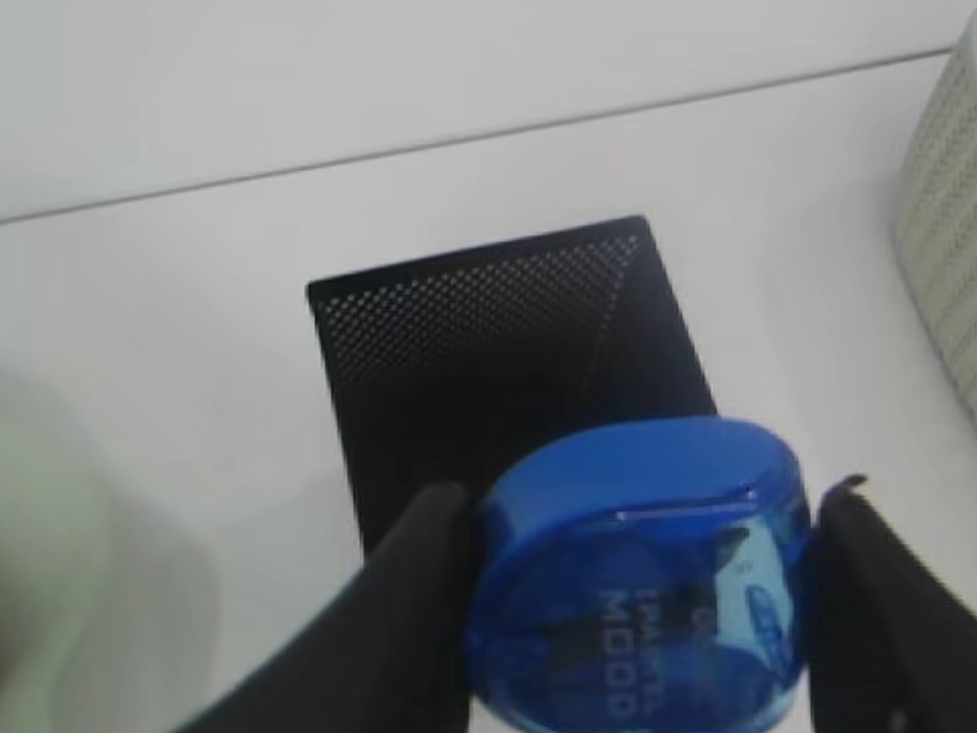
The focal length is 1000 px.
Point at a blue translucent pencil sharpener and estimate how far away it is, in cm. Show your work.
Location: (634, 612)
Opposite edges: (483, 574), (799, 592)
Size in pixels = sqrt((799 - 483)^2 + (592 - 574)^2) = 317 px
Actual size: about 3.3 cm
Depth = focal length * actual size / size in pixels = 1000 * 3.3 / 317 = 10.4 cm
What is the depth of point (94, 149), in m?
0.315
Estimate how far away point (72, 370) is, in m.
0.282
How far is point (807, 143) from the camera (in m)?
0.366
